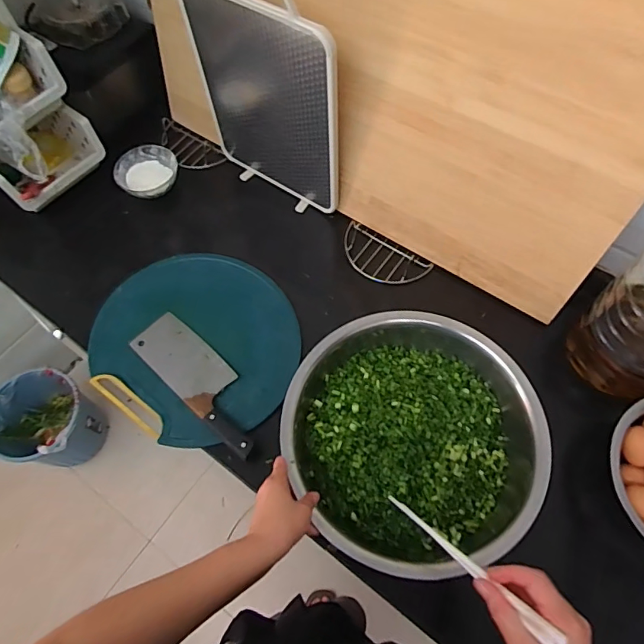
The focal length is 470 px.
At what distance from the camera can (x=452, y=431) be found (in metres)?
0.627

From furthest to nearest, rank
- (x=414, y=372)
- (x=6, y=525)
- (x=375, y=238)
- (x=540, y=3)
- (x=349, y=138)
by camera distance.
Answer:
(x=6, y=525) > (x=375, y=238) > (x=349, y=138) > (x=414, y=372) > (x=540, y=3)

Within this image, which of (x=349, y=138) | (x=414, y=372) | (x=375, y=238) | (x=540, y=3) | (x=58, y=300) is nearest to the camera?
(x=540, y=3)

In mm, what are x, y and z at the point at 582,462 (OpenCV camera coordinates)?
(405, 219, 732)

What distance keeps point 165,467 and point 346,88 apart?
1.186 metres

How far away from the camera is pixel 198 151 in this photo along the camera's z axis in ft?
3.302

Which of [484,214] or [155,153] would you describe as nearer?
[484,214]

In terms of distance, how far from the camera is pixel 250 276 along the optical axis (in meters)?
0.856

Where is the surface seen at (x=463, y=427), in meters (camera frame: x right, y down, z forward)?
(0.192, 0.143, 0.637)

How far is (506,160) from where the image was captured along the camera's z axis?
65.1 cm

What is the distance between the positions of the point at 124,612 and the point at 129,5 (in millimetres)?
1056

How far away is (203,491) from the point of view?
141.9 centimetres

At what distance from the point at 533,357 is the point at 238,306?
0.515 meters

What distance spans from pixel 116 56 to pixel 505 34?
0.780 metres

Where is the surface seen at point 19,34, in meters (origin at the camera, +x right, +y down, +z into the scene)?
(-0.487, -0.463, 0.756)

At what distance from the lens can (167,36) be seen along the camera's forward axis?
0.901 meters

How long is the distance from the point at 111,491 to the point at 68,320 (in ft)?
2.135

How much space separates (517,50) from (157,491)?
139.5cm

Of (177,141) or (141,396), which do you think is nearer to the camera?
(141,396)

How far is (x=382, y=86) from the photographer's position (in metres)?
0.689

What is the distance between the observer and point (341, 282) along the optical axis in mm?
854

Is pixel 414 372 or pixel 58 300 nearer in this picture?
pixel 414 372

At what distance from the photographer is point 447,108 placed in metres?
0.646
